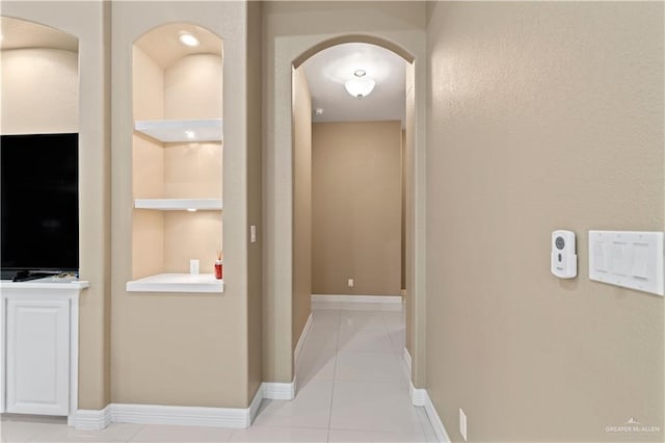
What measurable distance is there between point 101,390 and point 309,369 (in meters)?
1.51

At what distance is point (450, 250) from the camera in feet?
5.63

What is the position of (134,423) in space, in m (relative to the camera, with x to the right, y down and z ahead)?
(-1.25, 1.28, 1.96)

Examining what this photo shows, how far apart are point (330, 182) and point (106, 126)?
3.49 metres

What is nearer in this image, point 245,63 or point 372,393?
point 245,63

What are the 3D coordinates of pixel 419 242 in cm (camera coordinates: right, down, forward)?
(62, 15, 222)

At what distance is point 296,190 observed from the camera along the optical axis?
2.94 metres

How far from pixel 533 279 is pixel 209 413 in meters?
2.00

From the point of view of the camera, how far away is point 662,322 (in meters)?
0.57

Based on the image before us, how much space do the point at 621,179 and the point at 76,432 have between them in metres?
2.86

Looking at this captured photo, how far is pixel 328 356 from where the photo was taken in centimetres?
303

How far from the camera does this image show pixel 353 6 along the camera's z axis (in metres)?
2.25

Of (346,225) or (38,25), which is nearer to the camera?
(38,25)

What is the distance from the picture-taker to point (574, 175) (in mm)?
783

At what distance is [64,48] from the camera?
2.36m

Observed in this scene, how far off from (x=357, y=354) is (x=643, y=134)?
2904 mm

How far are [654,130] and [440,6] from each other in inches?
68.5

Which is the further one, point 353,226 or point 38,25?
point 353,226

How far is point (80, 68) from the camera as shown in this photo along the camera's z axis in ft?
6.41

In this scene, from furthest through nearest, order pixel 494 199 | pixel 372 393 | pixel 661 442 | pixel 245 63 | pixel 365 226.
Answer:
pixel 365 226
pixel 372 393
pixel 245 63
pixel 494 199
pixel 661 442

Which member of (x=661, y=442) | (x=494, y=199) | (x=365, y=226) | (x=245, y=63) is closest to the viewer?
(x=661, y=442)

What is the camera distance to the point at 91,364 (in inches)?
76.0

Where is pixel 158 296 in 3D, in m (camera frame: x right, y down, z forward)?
(-1.11, 0.48, 1.96)
